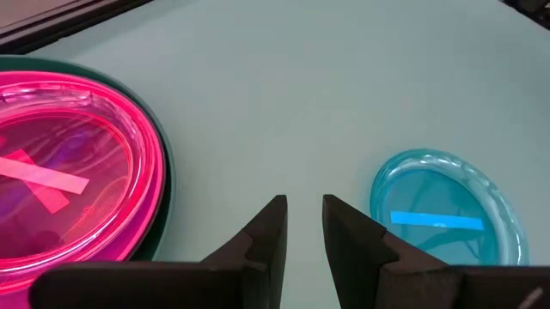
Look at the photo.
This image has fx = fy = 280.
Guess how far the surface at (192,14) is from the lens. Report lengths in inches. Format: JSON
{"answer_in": 13.5}
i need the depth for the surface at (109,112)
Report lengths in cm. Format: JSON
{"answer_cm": 23.2}
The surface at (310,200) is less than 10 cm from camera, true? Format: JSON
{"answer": false}
